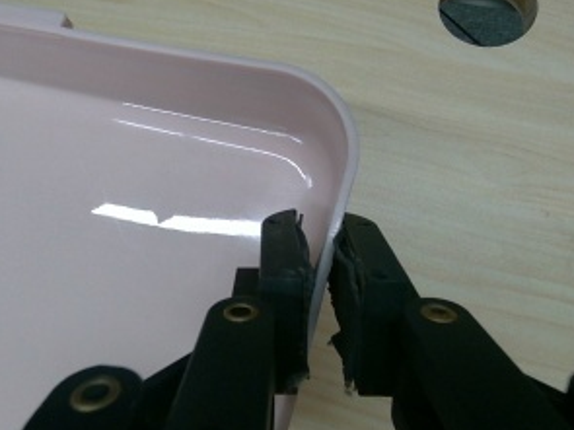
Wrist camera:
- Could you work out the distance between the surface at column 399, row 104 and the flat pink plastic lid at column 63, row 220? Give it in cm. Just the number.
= 17.0
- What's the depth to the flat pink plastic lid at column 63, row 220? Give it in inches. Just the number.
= 7.1
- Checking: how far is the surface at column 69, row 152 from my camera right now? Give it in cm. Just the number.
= 18.4
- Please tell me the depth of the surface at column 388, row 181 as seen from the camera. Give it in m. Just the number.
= 0.210
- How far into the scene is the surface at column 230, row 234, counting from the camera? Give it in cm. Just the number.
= 16.7
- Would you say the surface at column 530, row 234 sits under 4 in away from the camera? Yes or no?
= no
